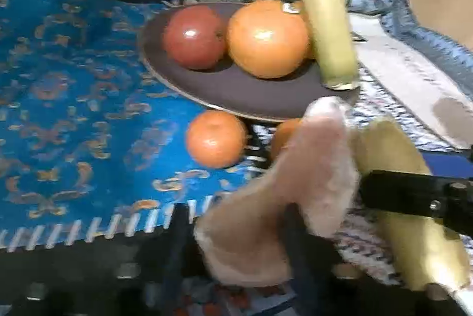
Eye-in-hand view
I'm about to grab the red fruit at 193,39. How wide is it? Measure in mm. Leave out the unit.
47
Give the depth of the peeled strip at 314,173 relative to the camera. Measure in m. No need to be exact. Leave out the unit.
0.14
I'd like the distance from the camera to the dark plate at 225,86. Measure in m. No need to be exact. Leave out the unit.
0.23
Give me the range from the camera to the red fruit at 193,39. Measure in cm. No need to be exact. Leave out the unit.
21
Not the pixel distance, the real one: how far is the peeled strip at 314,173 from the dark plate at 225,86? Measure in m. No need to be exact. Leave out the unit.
0.12
